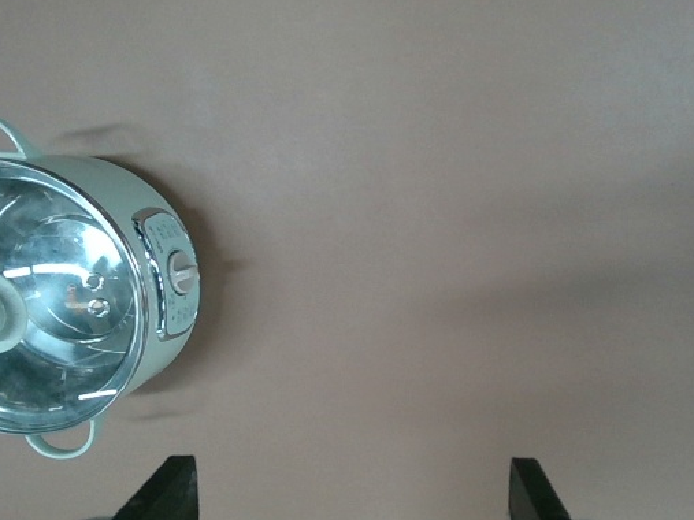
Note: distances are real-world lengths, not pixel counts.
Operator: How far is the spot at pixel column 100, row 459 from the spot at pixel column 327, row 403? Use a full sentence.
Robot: Measured point to point, the spot at pixel column 100, row 459 and the spot at pixel column 327, row 403 are 284 millimeters apart.
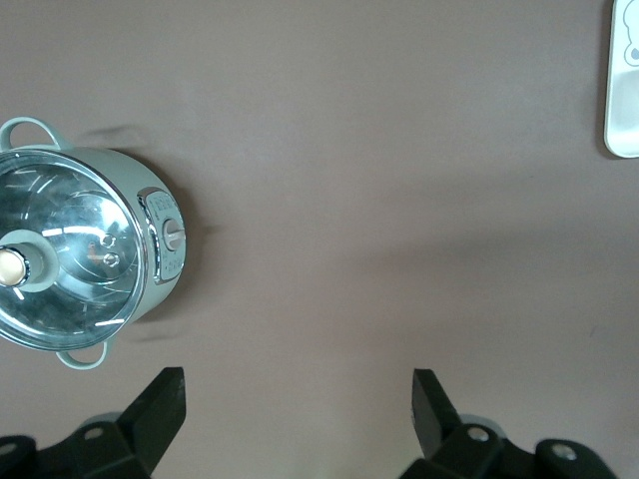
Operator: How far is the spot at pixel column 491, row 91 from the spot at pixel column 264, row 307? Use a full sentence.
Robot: Measured point to point, the spot at pixel column 491, row 91 and the spot at pixel column 264, row 307 are 445 millimeters apart.
